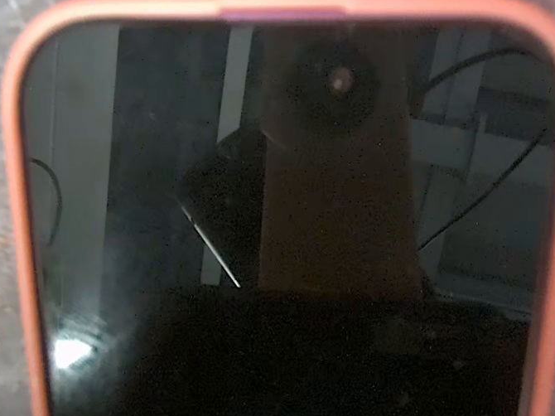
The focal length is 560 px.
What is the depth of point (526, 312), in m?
0.075
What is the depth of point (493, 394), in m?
0.078
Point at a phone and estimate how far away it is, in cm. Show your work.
Pixel: (300, 169)
Edges: (31, 377), (552, 377)
Span in the image = 552 − 31 = 521 px
Actual span ≈ 7.6 cm
Distance from the camera = focal length × actual span ÷ span in the image = 560 × 7.6 ÷ 521 = 8.2 cm
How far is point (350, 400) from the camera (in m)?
0.081
